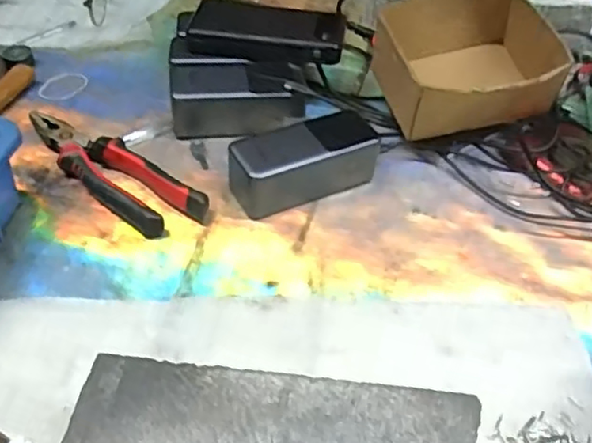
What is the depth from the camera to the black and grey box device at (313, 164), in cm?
56.3
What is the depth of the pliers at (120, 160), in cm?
56.9
